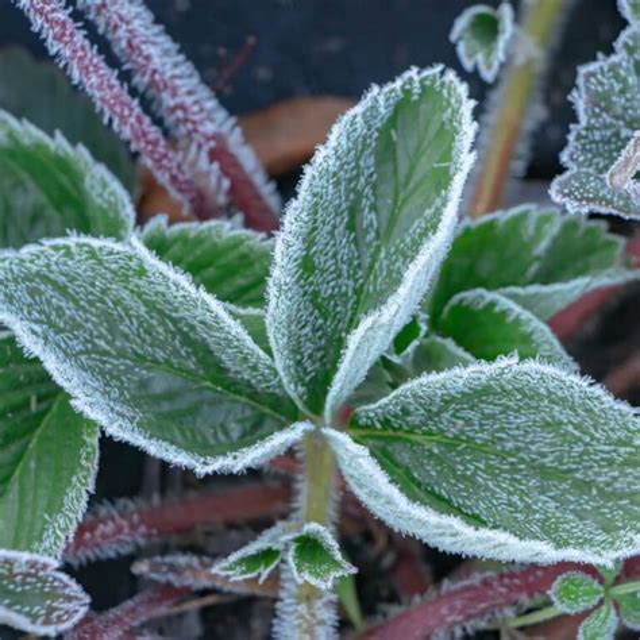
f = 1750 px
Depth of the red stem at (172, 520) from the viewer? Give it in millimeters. About 358 millimeters
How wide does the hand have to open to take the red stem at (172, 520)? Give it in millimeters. About 7 millimeters
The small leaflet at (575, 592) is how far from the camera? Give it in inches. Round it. About 12 inches
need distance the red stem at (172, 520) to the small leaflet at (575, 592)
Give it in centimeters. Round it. About 9 centimeters
